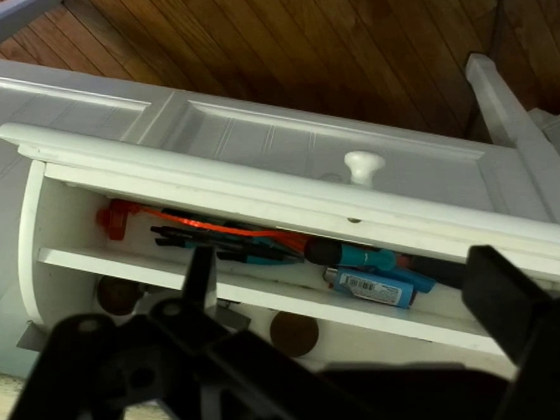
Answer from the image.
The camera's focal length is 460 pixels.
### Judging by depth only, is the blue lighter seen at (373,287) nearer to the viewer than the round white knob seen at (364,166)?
No

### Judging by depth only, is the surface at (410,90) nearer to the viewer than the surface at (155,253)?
No

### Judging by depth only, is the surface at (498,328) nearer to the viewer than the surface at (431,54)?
Yes

